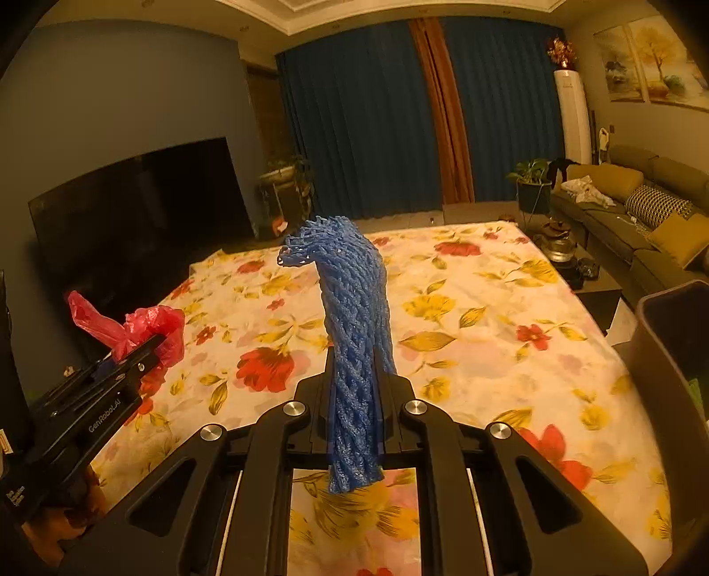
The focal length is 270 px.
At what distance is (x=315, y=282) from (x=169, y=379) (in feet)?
0.85

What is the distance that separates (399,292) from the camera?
1.136 feet

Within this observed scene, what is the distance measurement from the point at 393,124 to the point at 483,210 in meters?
1.71

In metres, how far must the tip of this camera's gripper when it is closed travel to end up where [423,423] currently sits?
0.06

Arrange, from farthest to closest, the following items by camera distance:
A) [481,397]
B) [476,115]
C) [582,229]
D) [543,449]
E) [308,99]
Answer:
[308,99], [476,115], [582,229], [481,397], [543,449]

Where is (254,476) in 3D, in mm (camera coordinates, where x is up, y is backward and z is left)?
(-43, -50, 22)

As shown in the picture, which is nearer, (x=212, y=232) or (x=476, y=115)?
(x=212, y=232)

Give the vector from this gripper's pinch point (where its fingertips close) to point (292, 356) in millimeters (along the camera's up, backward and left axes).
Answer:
(-34, -152, 64)

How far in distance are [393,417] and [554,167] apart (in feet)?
9.32

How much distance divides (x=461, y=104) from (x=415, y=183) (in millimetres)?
1075

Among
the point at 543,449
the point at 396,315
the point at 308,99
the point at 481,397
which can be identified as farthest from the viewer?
the point at 308,99

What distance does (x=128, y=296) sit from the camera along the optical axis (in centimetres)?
93.8

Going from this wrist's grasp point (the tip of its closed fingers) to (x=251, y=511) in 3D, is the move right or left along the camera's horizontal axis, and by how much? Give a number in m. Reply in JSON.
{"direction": "left", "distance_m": 0.022}

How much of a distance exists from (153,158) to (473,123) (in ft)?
9.43

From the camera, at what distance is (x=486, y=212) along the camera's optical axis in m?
1.46

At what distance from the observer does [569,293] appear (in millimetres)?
257

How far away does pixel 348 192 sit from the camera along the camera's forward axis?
3061 mm

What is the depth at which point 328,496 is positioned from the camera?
0.474 feet

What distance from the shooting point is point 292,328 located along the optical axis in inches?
12.96

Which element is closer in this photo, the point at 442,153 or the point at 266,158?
the point at 266,158

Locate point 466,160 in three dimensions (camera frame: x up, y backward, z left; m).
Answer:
(1.400, -2.548, -1.237)

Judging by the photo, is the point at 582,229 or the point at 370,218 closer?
the point at 582,229

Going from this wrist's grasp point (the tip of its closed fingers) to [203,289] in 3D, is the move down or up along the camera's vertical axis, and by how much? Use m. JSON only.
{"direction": "up", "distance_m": 0.038}

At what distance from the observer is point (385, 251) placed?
0.47 meters

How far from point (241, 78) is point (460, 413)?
2860 mm

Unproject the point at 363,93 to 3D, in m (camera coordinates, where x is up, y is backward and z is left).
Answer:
(2.142, -2.435, -0.127)

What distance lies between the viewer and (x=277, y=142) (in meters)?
2.58
